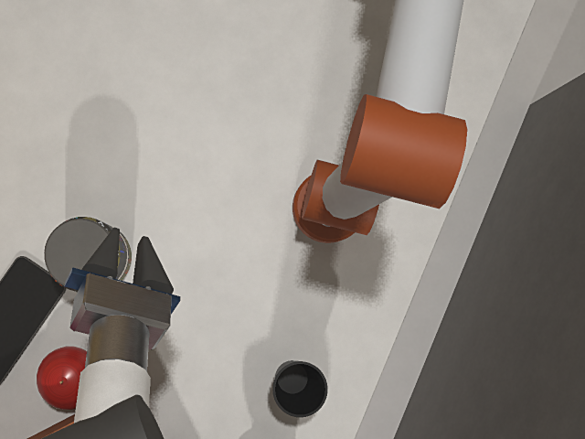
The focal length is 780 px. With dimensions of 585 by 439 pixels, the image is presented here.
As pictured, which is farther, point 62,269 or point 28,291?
point 28,291

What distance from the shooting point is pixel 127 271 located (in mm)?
1006

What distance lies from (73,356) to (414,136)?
1.854 feet

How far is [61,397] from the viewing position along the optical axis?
0.934 metres

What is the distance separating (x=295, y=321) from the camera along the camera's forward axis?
3.393 ft

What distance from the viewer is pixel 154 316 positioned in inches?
24.99

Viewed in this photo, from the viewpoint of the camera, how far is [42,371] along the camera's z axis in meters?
0.940

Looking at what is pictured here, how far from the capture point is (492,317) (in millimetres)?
1435

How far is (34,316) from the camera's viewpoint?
99.7 cm

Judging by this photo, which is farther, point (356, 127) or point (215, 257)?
point (215, 257)

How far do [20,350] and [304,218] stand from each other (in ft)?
1.356

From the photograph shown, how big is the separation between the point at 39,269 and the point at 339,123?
444 millimetres

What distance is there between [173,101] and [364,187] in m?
0.509

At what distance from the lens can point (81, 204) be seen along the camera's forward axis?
3.354 ft

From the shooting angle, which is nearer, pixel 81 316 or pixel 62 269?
pixel 81 316

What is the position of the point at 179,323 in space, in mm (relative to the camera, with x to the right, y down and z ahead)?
(-149, 137, 1021)

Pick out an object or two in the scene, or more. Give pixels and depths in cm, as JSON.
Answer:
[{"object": "phone", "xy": [7, 321], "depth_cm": 99.4}, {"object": "cup", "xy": [299, 389], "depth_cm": 102.3}]

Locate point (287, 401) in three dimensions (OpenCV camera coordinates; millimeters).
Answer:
(-6, 227, 966)
